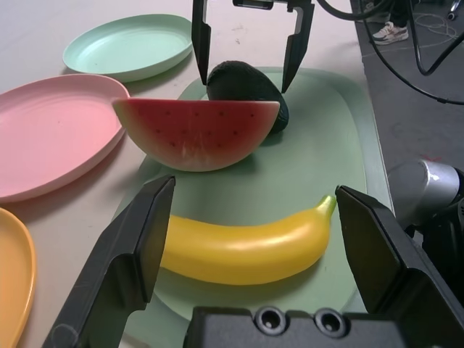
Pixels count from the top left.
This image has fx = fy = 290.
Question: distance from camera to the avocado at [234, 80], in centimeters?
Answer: 25.8cm

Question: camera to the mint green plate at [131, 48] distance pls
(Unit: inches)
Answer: 16.9in

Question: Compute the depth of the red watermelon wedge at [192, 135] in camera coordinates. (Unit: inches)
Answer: 8.5in

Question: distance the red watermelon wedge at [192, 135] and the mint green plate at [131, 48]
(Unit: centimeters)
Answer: 29.4cm

